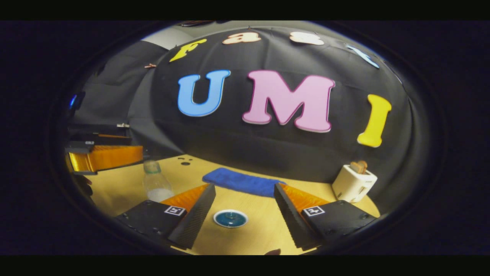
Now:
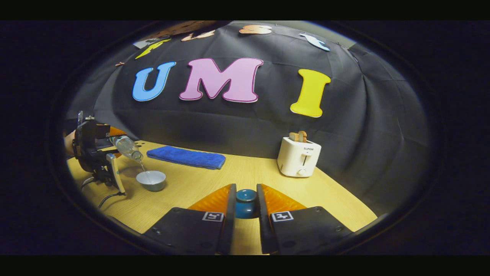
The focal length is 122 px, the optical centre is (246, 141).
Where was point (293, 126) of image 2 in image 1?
[354, 155]
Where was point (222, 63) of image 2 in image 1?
[291, 79]
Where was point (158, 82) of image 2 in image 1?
[211, 95]
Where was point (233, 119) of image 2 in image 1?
[303, 147]
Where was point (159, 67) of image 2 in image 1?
[208, 76]
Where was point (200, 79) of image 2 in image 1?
[268, 99]
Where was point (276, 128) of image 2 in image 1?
[339, 157]
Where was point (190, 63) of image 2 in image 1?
[250, 74]
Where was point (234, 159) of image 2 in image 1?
[297, 188]
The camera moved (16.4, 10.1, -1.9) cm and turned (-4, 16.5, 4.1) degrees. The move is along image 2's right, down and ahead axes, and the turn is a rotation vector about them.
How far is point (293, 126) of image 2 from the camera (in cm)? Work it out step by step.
In image 1: (354, 155)
Lens distortion: too large to triangulate
Estimated depth ≈ 57.1 cm
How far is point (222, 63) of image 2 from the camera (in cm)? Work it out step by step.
In image 1: (291, 79)
Lens distortion: too large to triangulate
Estimated depth ≈ 50.6 cm
